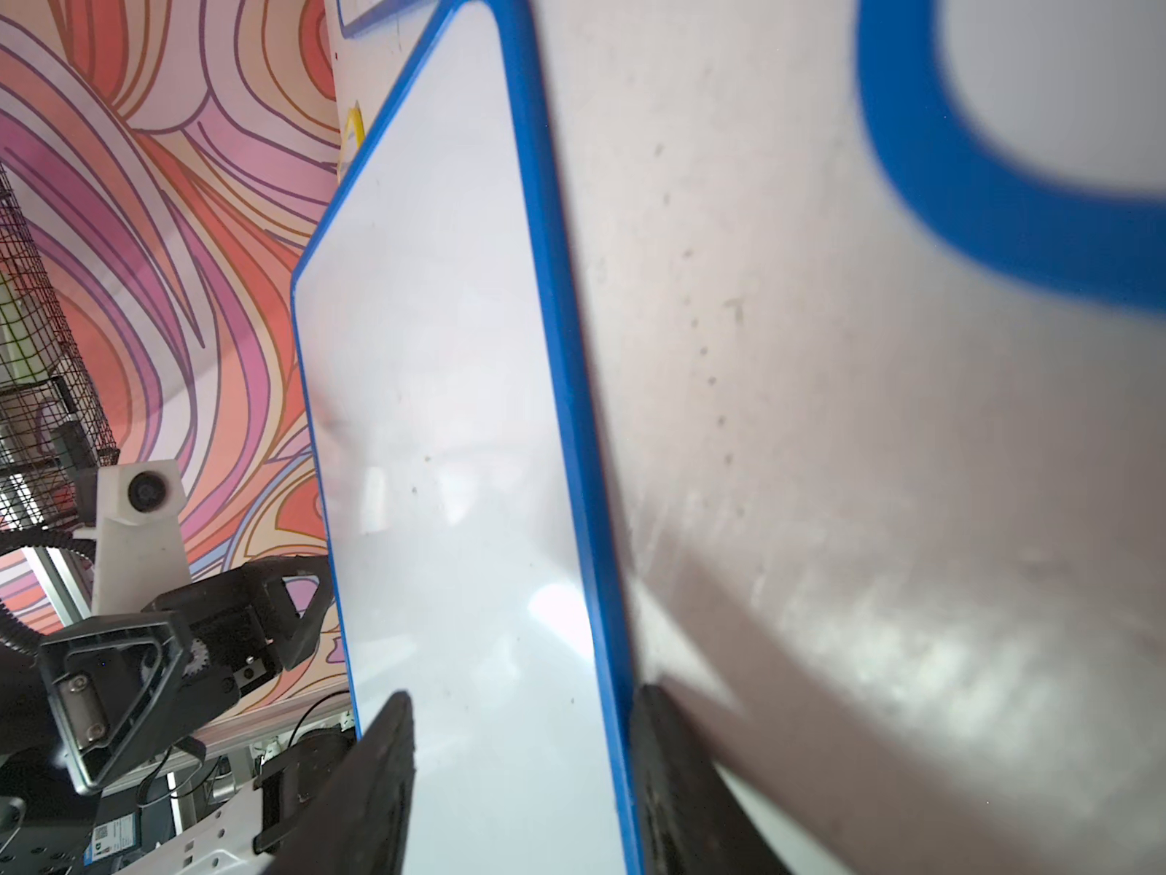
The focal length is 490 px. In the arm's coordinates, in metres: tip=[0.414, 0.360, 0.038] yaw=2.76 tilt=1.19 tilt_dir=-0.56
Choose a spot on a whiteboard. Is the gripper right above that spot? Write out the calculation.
Whiteboard: pixel (436, 326)
Spot straight below the gripper: (637, 680)
Offset right in the picture ≈ -0.069 m
Offset up in the picture ≈ 0.064 m
Picture right, in the arm's axes = (cos(yaw), sin(yaw)) = (cos(2.76), sin(2.76)) = (-0.928, 0.372)
Picture up, in the arm's axes = (-sin(yaw), cos(yaw)) = (-0.372, -0.928)
Move = offset right × picture right + offset up × picture up = -0.069 × (-0.928, 0.372) + 0.064 × (-0.372, -0.928) = (0.040, -0.085) m
New position = tip + move = (0.414, 0.360) + (0.040, -0.085) = (0.454, 0.275) m
Distance to move = √(0.040² + (-0.085)²) = 0.094 m
Lined up (within 0.02 m)? 0.094 ≥ 0.02, so no
